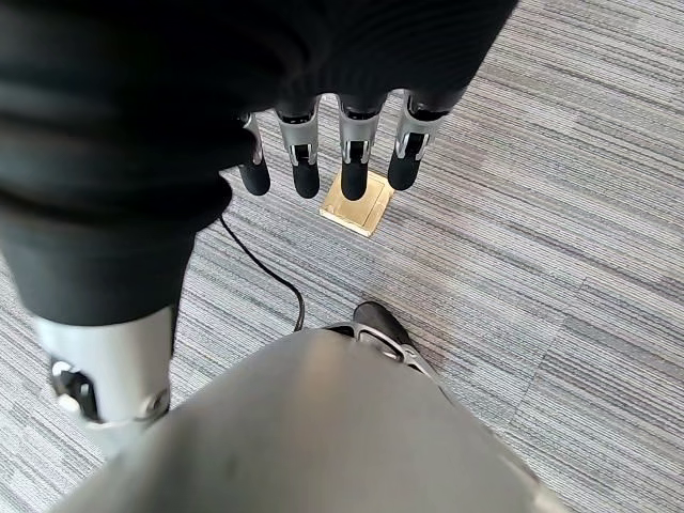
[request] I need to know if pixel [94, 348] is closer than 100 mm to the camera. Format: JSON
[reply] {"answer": true}
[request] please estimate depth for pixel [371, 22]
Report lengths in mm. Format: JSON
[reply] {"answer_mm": 61}
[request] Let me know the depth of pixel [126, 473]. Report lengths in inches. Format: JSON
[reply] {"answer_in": 3.4}
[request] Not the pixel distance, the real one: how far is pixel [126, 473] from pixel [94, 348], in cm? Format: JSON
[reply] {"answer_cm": 3.8}
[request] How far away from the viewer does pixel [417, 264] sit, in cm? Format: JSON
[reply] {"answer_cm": 55.5}
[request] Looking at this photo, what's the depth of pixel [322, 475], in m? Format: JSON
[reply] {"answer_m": 0.085}
